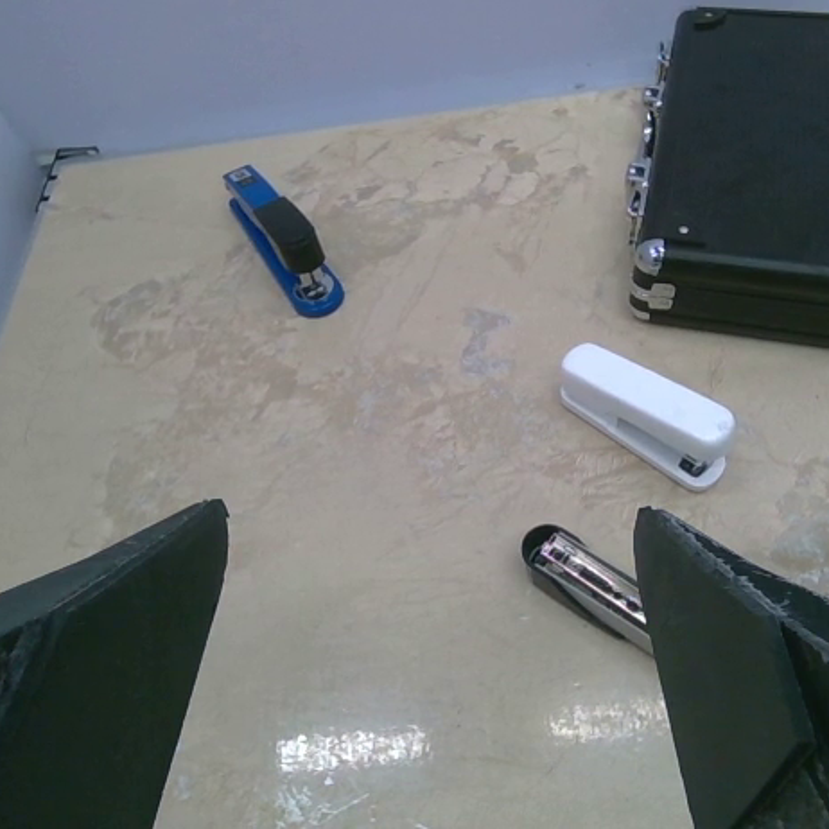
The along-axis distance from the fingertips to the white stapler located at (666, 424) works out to 15 cm.
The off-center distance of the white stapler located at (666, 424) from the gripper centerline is 11 cm to the right.
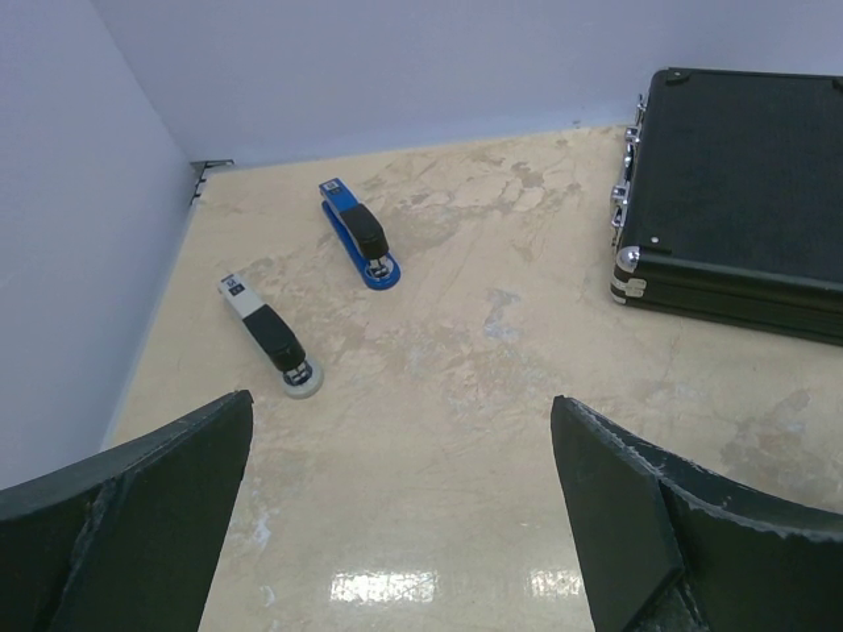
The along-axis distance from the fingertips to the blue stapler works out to 31 cm.
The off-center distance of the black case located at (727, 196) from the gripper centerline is 26 cm to the right.
